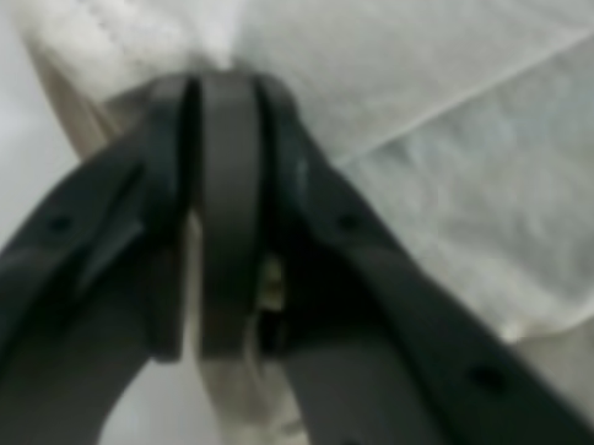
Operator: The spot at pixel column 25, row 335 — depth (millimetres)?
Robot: 66 millimetres.
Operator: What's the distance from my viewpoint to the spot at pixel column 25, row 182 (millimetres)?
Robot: 124 millimetres.
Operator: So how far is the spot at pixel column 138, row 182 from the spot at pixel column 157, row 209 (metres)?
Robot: 0.006 metres.
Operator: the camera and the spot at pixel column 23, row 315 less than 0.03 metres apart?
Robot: No.
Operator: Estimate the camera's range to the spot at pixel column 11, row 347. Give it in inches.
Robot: 2.5 inches.
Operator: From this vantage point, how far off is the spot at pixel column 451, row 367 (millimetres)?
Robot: 67 millimetres.
